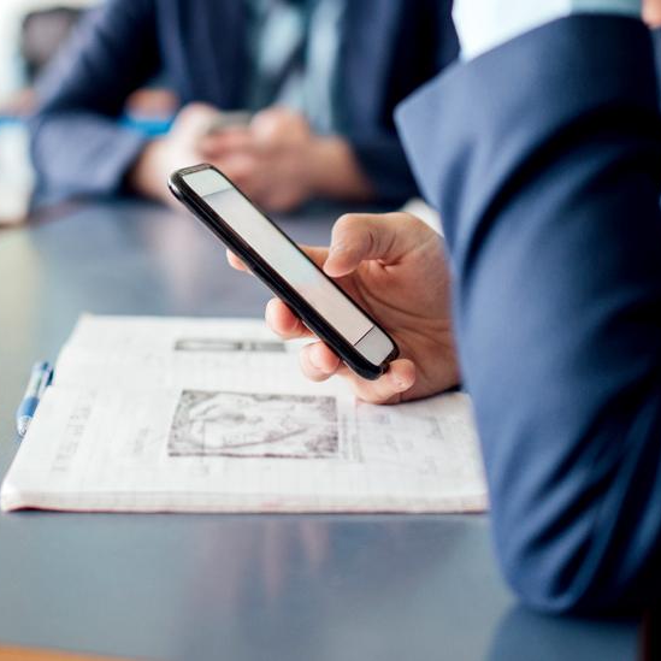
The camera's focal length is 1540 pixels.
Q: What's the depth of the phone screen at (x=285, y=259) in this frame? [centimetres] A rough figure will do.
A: It's about 80 cm away.
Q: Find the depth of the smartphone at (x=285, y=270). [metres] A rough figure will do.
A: Somewhere near 0.80 m.
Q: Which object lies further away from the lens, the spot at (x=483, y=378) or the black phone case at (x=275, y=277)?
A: The black phone case at (x=275, y=277), I'd say.
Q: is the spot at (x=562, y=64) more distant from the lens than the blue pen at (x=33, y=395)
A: no
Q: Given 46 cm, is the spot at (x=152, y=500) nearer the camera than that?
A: no
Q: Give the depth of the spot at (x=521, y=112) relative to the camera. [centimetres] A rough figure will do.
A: 65 cm or so.
